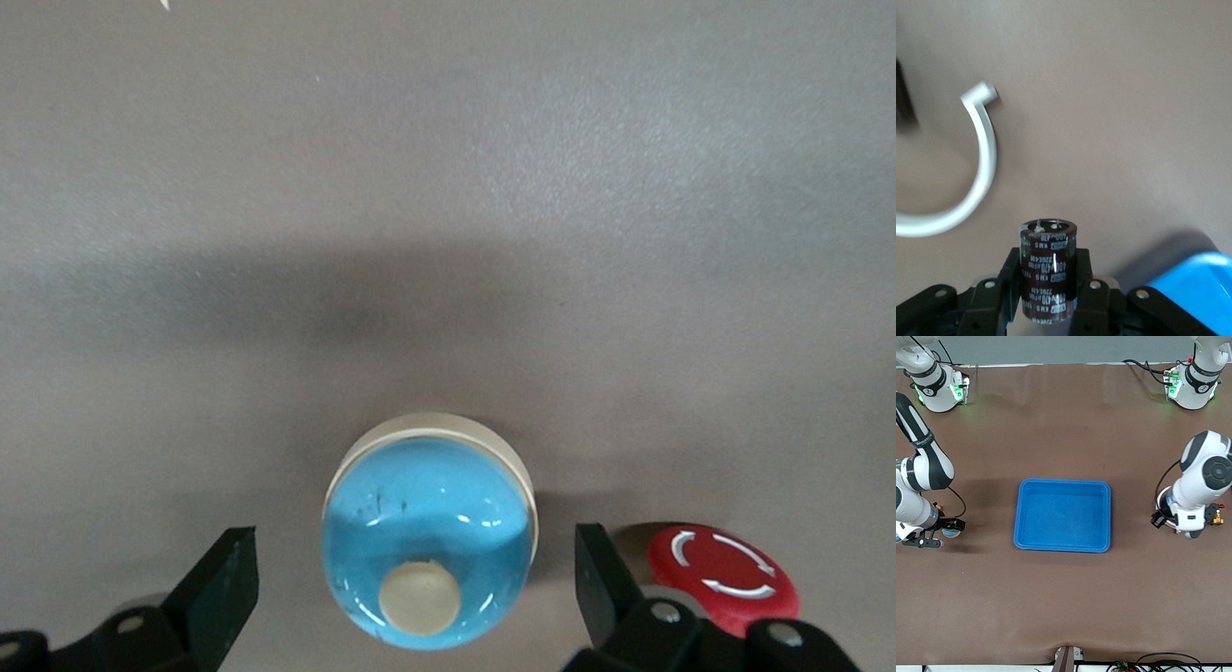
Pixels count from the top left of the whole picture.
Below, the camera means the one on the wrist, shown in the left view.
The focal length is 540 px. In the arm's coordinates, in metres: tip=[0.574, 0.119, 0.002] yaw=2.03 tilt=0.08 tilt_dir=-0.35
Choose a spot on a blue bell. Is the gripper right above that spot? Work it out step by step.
Blue bell: at (428, 547)
Where the gripper would land: (415, 535)
Offset right in the picture: about 0.007 m
Offset up in the picture: about 0.013 m, after correcting for the viewing angle (in raw pixels, the point is below the landing spot)
Picture right, in the arm's axes = (cos(yaw), sin(yaw)) = (cos(2.03), sin(2.03)) = (-0.443, 0.896)
Picture up, in the arm's axes = (-sin(yaw), cos(yaw)) = (-0.896, -0.443)
Move = offset right * picture right + offset up * picture up = 0.007 * (-0.443, 0.896) + 0.013 * (-0.896, -0.443) = (-0.015, 0.001) m
Target = tip + move = (0.574, 0.119) + (-0.015, 0.001) = (0.559, 0.120) m
Length of the move = sqrt((-0.015)^2 + 0.001^2) = 0.015 m
Lined up (within 0.02 m)? 0.015 < 0.02, so yes
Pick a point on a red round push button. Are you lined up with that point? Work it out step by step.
Red round push button: at (721, 568)
Where the gripper would land: (415, 535)
Offset right in the picture: about 0.086 m
Offset up in the picture: about -0.002 m
Picture right, in the arm's axes = (cos(yaw), sin(yaw)) = (cos(2.03), sin(2.03)) = (-0.443, 0.896)
Picture up, in the arm's axes = (-sin(yaw), cos(yaw)) = (-0.896, -0.443)
Move = offset right * picture right + offset up * picture up = 0.086 * (-0.443, 0.896) + (-0.002) * (-0.896, -0.443) = (-0.036, 0.078) m
Target = tip + move = (0.574, 0.119) + (-0.036, 0.078) = (0.538, 0.197) m
Length of the move = sqrt((-0.036)^2 + 0.078^2) = 0.086 m
Lined up (within 0.02 m)? 0.086 >= 0.02, so no
